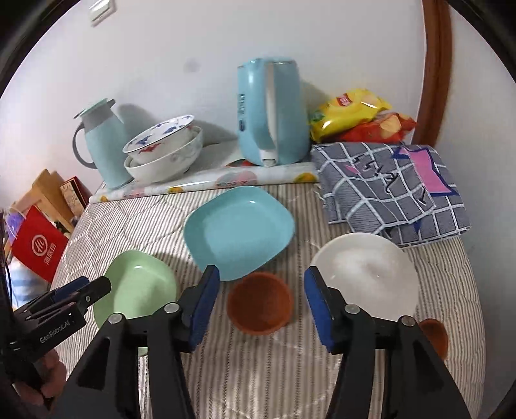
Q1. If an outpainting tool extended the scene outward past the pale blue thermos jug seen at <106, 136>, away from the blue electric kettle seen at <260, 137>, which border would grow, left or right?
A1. left

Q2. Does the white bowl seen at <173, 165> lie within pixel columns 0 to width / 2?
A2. yes

